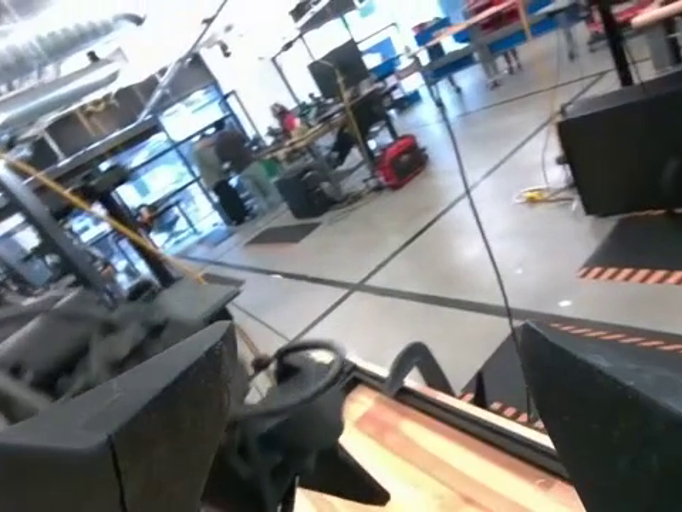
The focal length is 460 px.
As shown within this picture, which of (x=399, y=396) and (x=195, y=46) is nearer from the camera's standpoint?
(x=399, y=396)

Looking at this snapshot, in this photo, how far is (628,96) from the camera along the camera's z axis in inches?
81.70

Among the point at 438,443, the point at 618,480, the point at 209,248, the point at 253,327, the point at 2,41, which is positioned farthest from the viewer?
the point at 209,248

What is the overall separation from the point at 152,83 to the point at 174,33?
61.2cm

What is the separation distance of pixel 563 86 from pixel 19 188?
5.267 meters

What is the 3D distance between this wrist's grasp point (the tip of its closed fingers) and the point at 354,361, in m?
0.686

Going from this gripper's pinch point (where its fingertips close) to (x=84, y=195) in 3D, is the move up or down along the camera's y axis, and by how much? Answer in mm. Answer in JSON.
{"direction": "up", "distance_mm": 167}

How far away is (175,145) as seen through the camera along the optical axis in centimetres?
544.6

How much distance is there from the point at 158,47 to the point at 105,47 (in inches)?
21.58

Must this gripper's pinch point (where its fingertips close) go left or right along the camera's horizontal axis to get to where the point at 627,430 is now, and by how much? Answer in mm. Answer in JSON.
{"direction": "right", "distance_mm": 36}

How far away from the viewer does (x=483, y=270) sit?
8.504ft

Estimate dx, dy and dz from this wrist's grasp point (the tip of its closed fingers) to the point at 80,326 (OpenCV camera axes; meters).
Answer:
(-0.167, 0.023, 0.166)

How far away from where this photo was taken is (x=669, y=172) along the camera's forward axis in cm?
202.8

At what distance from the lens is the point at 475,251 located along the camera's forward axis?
2839 millimetres

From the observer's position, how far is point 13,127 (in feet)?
16.213

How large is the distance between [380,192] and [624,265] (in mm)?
3157

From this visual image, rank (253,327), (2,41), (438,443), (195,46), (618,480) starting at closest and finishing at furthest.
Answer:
(618,480) < (438,443) < (253,327) < (2,41) < (195,46)

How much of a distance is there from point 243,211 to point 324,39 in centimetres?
236.2

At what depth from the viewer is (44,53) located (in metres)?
4.212

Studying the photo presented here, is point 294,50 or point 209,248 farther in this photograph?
point 209,248

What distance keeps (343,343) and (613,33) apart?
209.7 centimetres

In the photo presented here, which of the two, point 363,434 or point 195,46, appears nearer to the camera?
point 363,434

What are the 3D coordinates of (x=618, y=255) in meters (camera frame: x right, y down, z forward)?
(1.251, -0.003, 2.065)

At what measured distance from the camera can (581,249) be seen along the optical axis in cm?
225.1

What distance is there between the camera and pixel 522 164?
11.896ft

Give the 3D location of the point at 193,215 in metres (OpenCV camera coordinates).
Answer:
(-1.889, -0.520, 5.935)

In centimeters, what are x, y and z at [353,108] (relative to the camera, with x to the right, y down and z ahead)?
(12.4, -150.9, 474.9)
